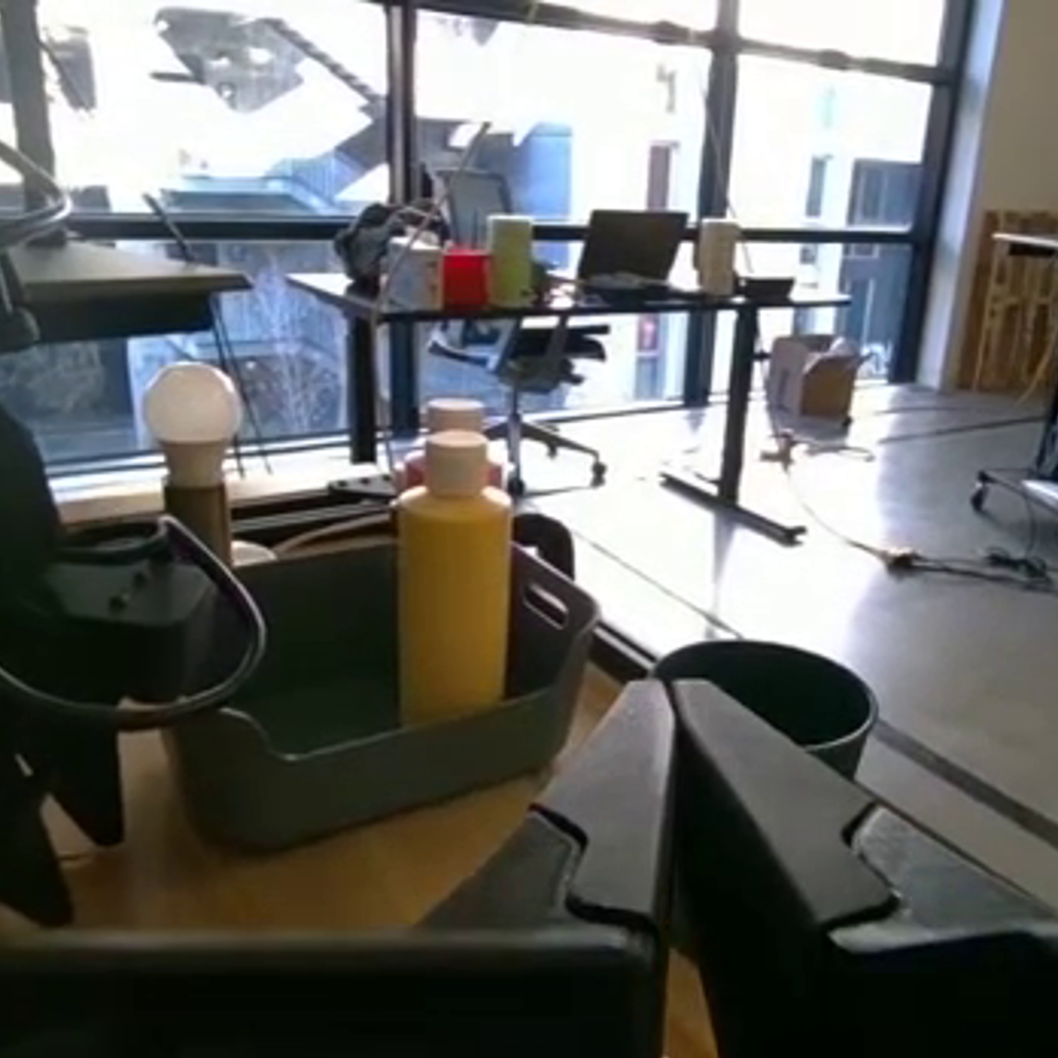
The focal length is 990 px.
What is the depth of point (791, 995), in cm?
6.5
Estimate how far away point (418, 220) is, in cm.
259.0
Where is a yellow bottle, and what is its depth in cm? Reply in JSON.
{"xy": [454, 515], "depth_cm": 41.9}
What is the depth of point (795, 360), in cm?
449.4
